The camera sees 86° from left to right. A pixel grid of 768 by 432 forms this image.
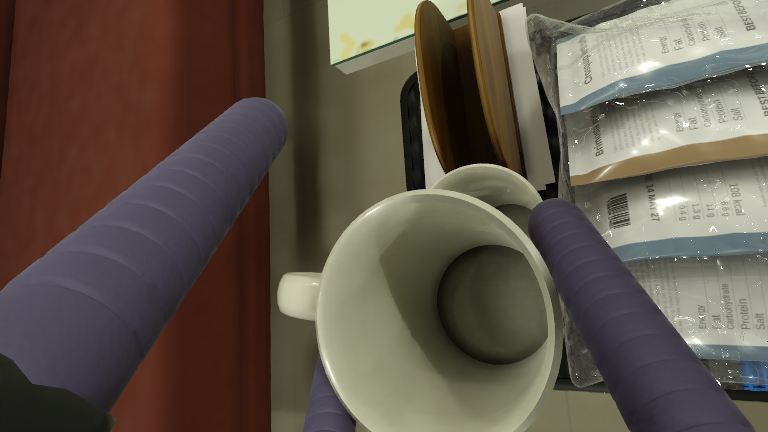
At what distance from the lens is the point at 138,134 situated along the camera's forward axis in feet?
2.036

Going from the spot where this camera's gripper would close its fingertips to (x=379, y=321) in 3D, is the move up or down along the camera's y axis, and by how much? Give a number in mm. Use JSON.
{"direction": "down", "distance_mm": 36}

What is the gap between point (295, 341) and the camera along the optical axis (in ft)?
3.236

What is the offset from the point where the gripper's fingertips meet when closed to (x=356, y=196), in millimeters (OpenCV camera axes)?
(-64, -52, 809)

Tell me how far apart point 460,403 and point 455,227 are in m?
0.065

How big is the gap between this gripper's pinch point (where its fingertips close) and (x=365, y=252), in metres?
0.014

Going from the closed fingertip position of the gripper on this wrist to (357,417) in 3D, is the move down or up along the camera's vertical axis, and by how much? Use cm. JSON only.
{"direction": "down", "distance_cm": 5.6}

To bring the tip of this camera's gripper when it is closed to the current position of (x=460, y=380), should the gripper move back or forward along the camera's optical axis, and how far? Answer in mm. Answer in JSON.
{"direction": "forward", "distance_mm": 32}

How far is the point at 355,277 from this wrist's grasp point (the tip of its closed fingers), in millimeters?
23

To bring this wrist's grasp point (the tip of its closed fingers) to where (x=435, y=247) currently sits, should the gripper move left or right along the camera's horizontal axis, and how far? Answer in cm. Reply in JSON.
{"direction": "right", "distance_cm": 2.3}

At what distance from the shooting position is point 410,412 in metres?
0.138

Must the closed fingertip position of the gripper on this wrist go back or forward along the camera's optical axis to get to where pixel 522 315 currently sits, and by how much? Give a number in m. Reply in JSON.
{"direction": "forward", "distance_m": 0.050}

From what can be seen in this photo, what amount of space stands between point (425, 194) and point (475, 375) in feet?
0.315

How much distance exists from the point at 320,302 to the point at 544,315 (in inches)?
4.14

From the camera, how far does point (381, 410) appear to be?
13.4cm

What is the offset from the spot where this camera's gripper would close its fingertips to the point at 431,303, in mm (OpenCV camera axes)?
(23, 37, 66)

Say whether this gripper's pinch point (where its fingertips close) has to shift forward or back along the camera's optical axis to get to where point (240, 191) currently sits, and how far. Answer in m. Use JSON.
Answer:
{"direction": "back", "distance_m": 0.061}

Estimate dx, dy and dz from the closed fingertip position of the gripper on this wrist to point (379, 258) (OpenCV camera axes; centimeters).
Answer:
(-0.2, 1.0, 1.9)

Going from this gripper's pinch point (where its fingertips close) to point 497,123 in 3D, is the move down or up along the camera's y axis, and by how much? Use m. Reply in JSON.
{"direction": "up", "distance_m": 0.064}

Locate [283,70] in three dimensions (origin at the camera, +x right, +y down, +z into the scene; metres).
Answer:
(-0.270, -0.391, 1.111)
